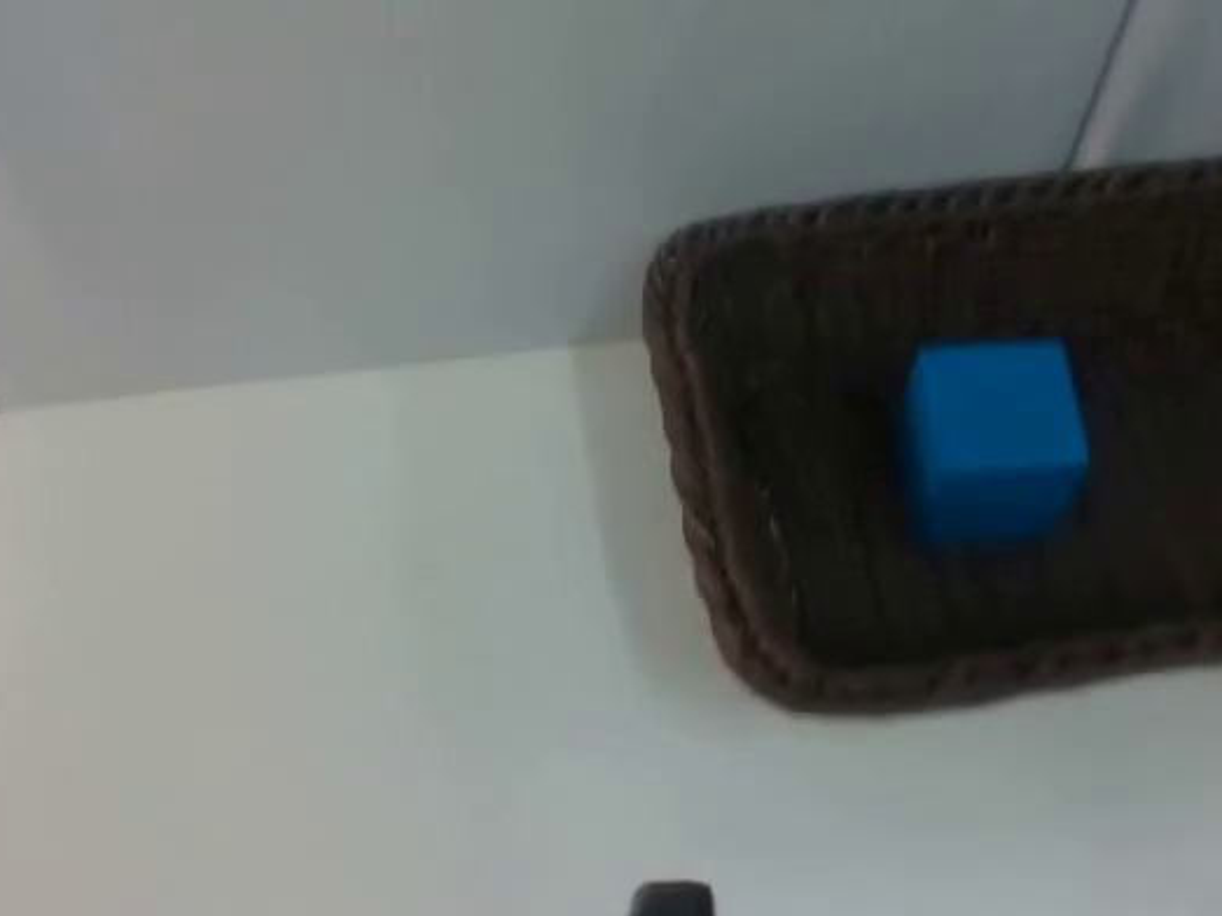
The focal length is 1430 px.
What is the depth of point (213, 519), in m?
0.52
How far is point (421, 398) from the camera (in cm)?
54.6
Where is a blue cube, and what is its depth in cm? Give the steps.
Location: (994, 440)
Opposite edges: (990, 341), (999, 544)
Span in the image = sqrt((999 - 990)^2 + (544 - 341)^2) = 203 px
Real span: about 7.1 cm
Depth = focal length * real span / span in the image = 1430 * 7.1 / 203 = 50.0 cm
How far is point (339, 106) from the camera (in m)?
0.43
